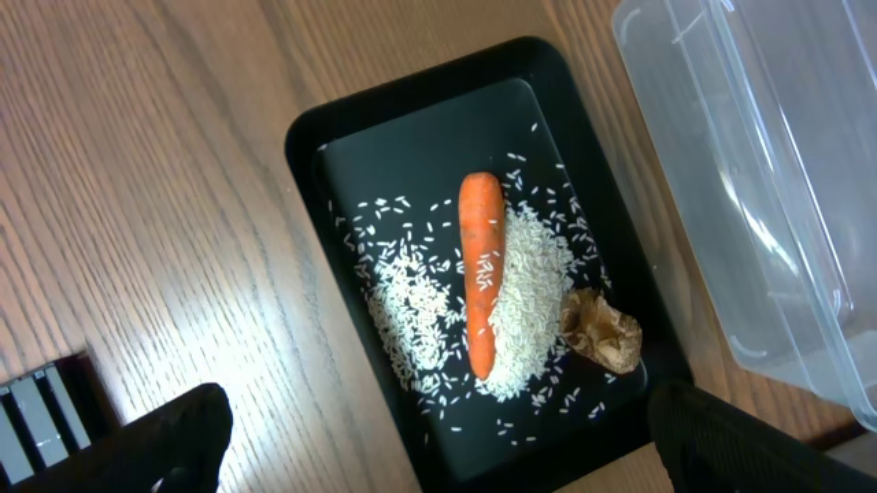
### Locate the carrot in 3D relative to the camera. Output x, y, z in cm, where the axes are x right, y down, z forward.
(2.7, -2.7, 29.0)

